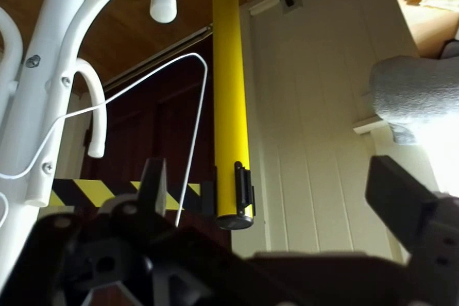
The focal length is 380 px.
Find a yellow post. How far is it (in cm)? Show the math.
Position in the image: (230, 124)
Endpoints: (213, 82), (243, 81)
Span in pixels = sqrt((243 - 213)^2 + (82 - 81)^2) = 30 px
Actual span: about 6.3 cm
Depth = focal length * actual span / span in pixels = 380 * 6.3 / 30 = 79.8 cm
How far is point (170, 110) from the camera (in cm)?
166.3
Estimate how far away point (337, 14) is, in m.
1.301
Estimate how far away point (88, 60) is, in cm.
198.3
